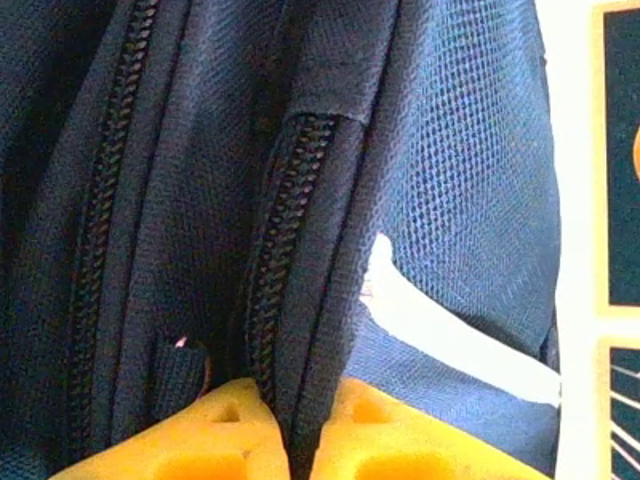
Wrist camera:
what is distance of point <148, 332> to the camera
(A) 1.9 inches
(B) 6.3 inches
(C) 3.4 inches
C
Give the depth of point <423, 242> relative to the camera.
(A) 2.8 inches
(B) 4.1 inches
(C) 1.9 inches
B
distance camera point <303, 378>
(A) 3.2 inches
(B) 6.2 inches
A
What's the depth to point <205, 50>?
(A) 2.2 inches
(B) 1.4 inches
(C) 1.0 inches
(D) 3.3 inches
D
What's the distance from my viewpoint to point <506, 245>?
(A) 21.9 inches
(B) 10.7 inches
(C) 2.6 inches
(D) 5.3 inches
D
Work out how far point <506, 245> is from point <205, 50>.
(A) 3.1 inches
(B) 2.0 inches
A
At what distance from the camera does point <5, 170> appear?
(A) 2.5 inches
(B) 4.0 inches
B
How far away from the viewer does point <288, 370> sit?
(A) 9.4 inches
(B) 5.5 inches
(C) 3.2 inches
C
